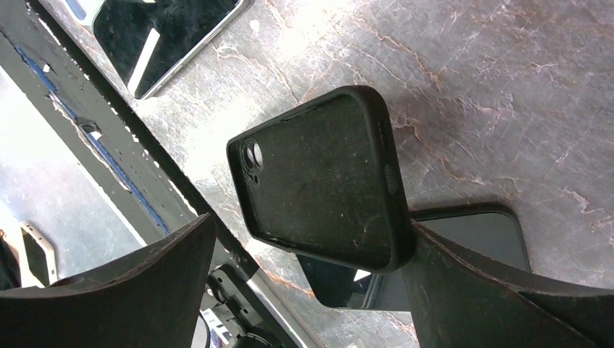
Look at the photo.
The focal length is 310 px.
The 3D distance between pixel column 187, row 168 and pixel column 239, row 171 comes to 0.07 m.
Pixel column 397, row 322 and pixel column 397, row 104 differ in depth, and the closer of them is pixel column 397, row 104.
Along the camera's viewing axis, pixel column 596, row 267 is 0.16 m out.
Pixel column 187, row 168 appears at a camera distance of 0.28 m.
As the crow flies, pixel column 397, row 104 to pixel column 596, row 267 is 0.13 m.
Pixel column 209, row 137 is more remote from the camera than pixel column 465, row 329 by 0.18 m.
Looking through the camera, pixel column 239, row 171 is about 0.23 m away.
